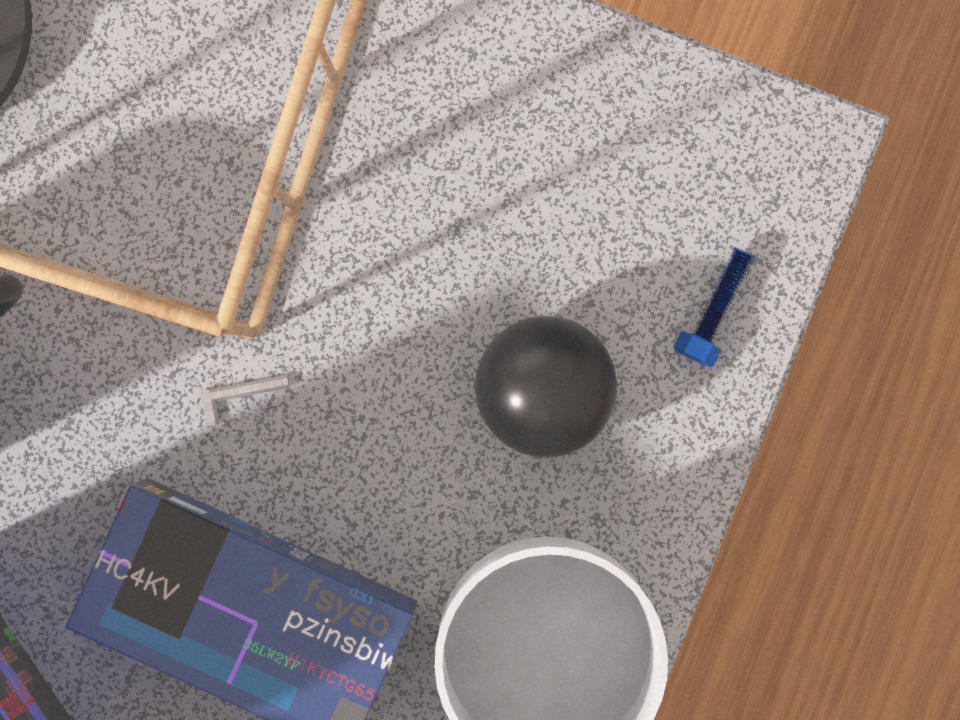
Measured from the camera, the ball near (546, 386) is 1.4 metres away.
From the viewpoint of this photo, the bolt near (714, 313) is 1.5 metres away.
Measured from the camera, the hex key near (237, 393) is 1.5 metres away.
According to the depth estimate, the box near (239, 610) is 1.4 metres from the camera.
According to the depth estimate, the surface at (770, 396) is 1.5 metres from the camera.
